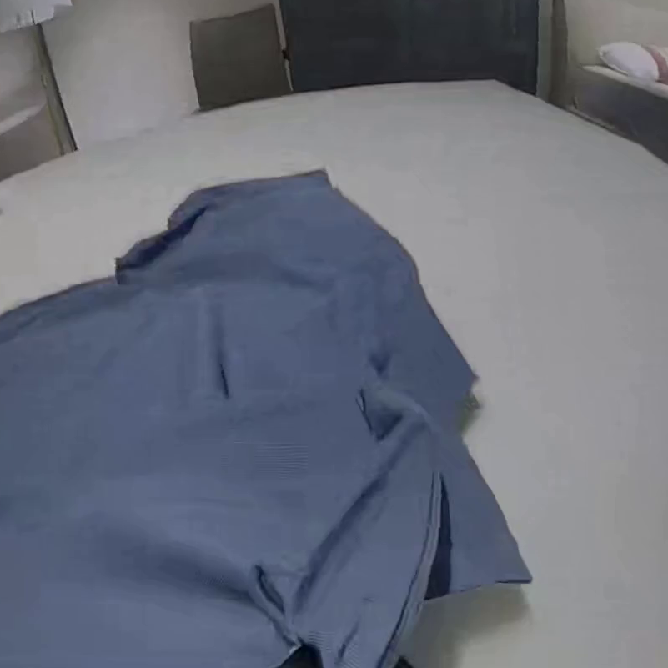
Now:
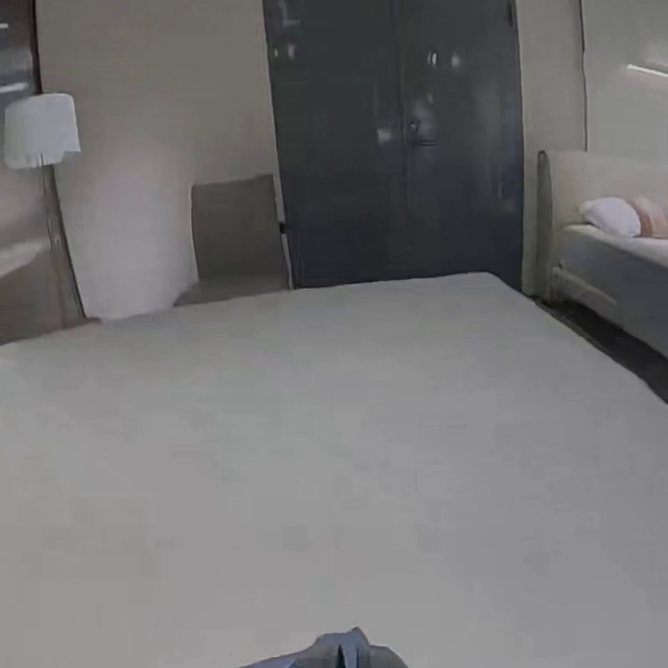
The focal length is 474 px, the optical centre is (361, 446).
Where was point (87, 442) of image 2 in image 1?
[95, 203]
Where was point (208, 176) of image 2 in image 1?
[207, 13]
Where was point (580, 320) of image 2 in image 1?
hidden
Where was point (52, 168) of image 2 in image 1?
[43, 29]
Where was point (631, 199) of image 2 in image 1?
[650, 47]
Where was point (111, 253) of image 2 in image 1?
[108, 104]
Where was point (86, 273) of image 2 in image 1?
[83, 128]
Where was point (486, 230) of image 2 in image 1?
[498, 69]
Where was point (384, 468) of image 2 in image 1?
[386, 173]
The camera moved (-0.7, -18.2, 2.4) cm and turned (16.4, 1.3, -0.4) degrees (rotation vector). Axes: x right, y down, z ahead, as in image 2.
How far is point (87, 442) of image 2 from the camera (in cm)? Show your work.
In image 1: (95, 203)
Lens distortion: too large to triangulate
Estimated depth ≈ 62.0 cm
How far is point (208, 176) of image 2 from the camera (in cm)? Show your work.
In image 1: (207, 13)
Lens distortion: too large to triangulate
Estimated depth ≈ 230.6 cm
